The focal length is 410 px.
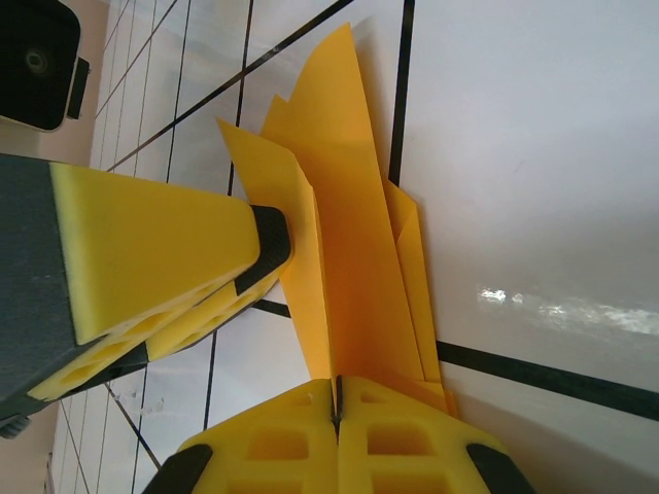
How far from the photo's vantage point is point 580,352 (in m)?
0.066

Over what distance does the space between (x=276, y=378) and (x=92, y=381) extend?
58 mm

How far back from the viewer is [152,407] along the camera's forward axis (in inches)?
9.39

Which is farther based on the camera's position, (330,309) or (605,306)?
(330,309)

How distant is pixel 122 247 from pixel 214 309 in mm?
49

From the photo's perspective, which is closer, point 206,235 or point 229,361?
point 206,235

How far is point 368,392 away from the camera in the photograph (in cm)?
8.1

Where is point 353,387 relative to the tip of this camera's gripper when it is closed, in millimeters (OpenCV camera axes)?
(3, -6, -10)

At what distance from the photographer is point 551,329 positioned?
7.0 centimetres

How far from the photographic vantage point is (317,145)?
0.123 meters

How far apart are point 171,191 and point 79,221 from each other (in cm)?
1.8

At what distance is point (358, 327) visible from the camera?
0.105m

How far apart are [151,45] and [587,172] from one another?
37.3 centimetres

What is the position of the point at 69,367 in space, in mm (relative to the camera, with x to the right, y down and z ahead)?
(-54, 24, 84)

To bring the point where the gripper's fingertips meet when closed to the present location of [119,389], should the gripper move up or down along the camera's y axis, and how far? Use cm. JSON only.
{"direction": "down", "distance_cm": 7.0}

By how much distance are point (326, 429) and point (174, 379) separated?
0.564ft

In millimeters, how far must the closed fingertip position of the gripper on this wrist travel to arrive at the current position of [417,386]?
18

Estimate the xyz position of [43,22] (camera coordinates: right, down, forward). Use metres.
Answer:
(-0.092, -0.074, 0.129)

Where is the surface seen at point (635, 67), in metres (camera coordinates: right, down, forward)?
(0.049, -0.029, 0.064)

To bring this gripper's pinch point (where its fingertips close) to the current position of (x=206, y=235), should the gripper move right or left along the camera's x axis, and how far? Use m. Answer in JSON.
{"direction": "left", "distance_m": 0.029}

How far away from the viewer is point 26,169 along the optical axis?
0.255 ft

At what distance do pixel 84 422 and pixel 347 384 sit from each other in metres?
0.434

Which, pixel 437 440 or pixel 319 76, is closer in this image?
pixel 437 440

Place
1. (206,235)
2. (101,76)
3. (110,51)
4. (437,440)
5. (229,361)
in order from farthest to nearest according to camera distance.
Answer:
(101,76) > (110,51) > (229,361) > (206,235) > (437,440)

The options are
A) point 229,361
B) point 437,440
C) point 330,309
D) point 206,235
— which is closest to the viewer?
point 437,440

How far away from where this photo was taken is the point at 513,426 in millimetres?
73

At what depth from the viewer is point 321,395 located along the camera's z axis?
0.262 ft
